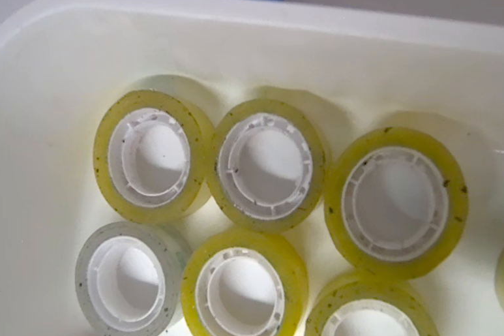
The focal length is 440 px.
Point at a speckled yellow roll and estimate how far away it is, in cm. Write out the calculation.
Pixel: (246, 282)
Edges: (181, 287), (305, 309)
Apparent size = sqrt((305 - 181)**2 + (309 - 287)**2) = 126 px
Real size ~ 4.8 cm
Distance = focal length * real size / apparent size = 440 * 4.8 / 126 = 16.8 cm
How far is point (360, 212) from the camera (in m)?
0.16
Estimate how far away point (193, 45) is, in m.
0.14
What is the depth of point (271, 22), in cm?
11.2
